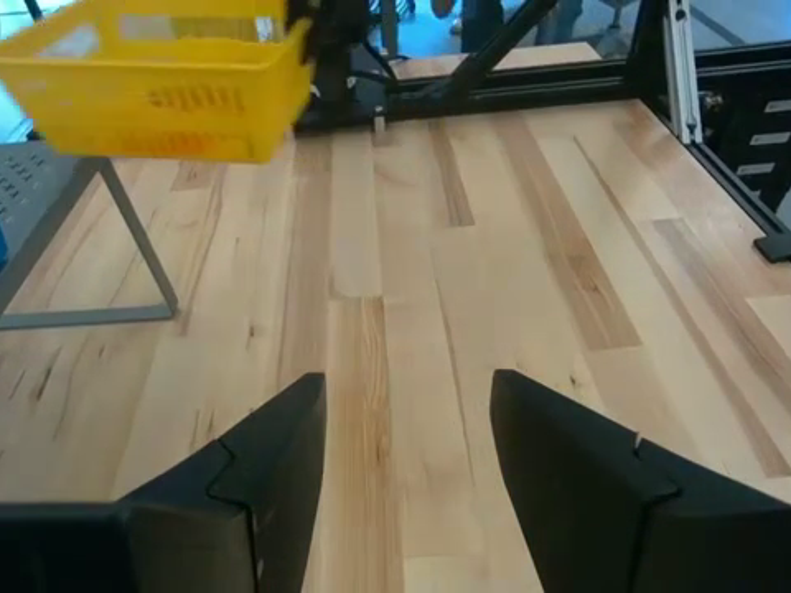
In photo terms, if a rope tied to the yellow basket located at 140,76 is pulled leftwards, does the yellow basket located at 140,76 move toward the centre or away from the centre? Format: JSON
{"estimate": "away from the centre"}

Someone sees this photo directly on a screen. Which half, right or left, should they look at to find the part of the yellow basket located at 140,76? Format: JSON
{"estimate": "left"}

